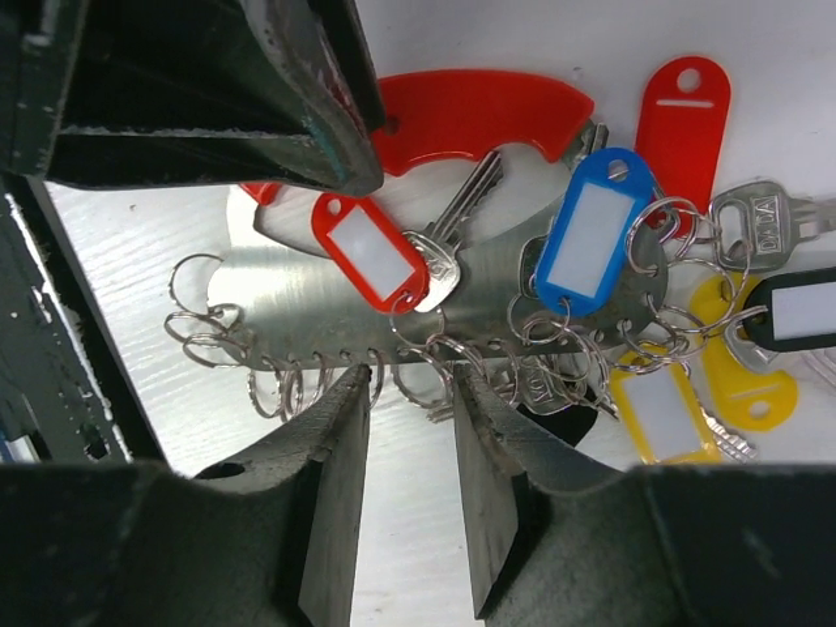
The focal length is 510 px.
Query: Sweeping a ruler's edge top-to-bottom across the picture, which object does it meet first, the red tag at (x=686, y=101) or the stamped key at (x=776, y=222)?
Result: the red tag
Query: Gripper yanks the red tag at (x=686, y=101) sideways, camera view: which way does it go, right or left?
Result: left
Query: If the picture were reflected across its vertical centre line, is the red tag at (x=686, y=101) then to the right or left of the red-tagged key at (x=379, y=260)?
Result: left
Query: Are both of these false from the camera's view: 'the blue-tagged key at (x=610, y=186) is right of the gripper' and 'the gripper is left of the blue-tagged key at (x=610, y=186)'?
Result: no
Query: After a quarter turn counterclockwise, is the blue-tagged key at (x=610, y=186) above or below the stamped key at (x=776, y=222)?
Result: below
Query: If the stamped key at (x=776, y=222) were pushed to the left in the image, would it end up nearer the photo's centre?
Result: yes
